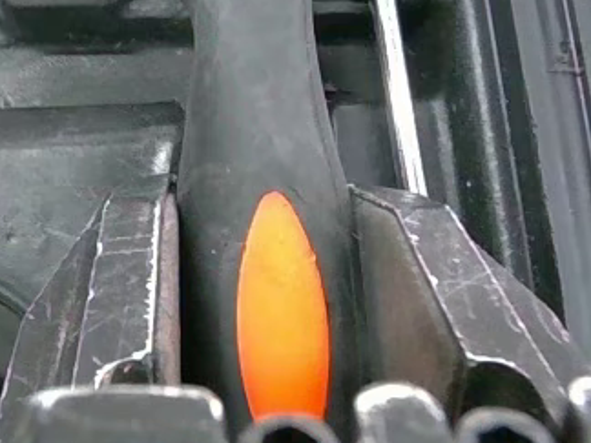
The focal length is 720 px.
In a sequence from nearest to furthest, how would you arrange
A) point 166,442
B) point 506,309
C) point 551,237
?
point 166,442 → point 506,309 → point 551,237

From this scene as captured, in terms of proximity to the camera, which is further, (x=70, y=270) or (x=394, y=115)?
(x=394, y=115)

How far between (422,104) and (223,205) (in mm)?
59

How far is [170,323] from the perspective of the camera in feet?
0.22

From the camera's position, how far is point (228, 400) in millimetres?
77

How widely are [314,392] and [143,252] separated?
0.077ft

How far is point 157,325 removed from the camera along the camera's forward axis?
65 millimetres

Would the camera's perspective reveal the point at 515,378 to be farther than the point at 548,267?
No

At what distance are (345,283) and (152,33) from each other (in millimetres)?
64

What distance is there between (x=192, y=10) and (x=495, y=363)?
59 mm

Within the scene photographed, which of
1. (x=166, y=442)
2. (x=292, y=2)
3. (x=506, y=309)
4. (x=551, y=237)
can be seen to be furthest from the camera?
(x=551, y=237)

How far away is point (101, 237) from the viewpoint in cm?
7.7

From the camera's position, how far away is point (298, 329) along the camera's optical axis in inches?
3.18

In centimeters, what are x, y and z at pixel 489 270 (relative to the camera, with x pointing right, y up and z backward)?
(1.9, -0.5, -7.7)

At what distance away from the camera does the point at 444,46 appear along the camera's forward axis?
13.0cm

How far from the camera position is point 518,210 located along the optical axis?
0.12 metres

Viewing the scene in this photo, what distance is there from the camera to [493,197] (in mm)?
124

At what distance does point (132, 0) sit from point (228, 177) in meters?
0.05

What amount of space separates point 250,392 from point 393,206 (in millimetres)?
28

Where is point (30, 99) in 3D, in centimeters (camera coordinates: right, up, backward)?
(-4.6, 2.1, -12.2)

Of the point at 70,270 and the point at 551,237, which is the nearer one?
the point at 70,270

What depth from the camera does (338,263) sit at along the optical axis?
0.282ft

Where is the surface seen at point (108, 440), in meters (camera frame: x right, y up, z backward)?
(-0.013, -0.015, -0.049)
